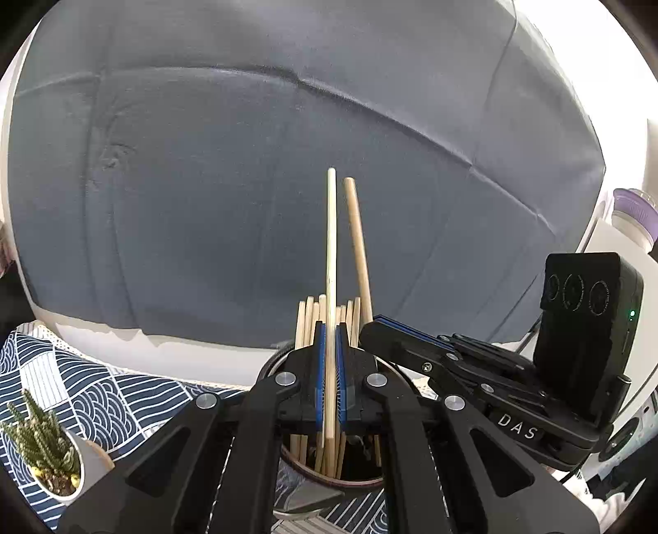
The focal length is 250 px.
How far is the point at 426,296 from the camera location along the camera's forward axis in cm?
34.2

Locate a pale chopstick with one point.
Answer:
(330, 247)

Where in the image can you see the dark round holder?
(288, 462)

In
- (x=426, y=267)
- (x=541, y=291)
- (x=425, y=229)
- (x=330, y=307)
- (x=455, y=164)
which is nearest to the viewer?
(x=330, y=307)

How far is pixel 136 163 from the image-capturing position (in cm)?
16.3

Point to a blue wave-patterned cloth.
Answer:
(103,394)

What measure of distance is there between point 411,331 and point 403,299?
0.682 feet

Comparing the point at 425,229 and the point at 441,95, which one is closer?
the point at 441,95

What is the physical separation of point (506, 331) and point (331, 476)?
0.632 m

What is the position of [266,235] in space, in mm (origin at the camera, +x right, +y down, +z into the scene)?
(-58, -31, 236)

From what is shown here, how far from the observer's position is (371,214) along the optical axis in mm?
249

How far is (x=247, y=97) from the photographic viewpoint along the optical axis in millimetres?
163

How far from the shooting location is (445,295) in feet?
1.163

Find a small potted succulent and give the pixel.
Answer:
[42,448]

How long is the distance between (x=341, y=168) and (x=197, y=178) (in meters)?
0.129

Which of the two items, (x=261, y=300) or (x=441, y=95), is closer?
(x=441, y=95)

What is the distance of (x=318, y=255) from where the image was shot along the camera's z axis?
26.2 centimetres

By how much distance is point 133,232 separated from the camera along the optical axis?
0.195 m

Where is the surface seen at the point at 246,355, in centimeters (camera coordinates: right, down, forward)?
(-11.2, 12.0, 32.1)

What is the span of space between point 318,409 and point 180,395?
247 millimetres

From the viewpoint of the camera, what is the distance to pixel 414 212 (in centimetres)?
26.0

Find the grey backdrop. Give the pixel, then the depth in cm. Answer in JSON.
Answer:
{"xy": [247, 163], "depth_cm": 19.4}
